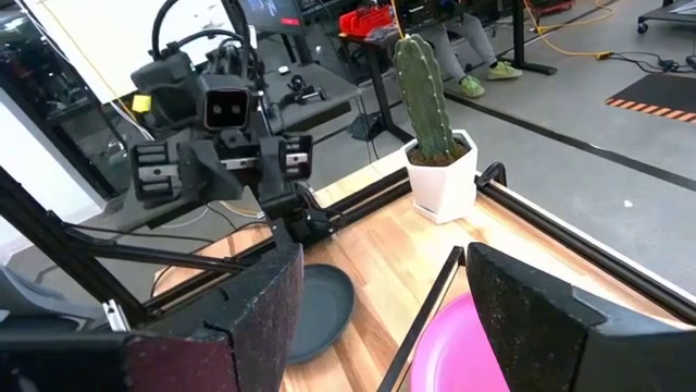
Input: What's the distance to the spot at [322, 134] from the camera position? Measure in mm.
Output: approx. 3393 mm
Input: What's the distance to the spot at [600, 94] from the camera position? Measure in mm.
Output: approx. 2561 mm
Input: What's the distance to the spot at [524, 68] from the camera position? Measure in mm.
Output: approx. 3247 mm
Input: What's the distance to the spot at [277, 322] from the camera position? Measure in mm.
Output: approx. 78 mm
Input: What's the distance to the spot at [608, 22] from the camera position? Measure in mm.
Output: approx. 3570 mm
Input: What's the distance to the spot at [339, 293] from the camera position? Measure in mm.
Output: approx. 644 mm
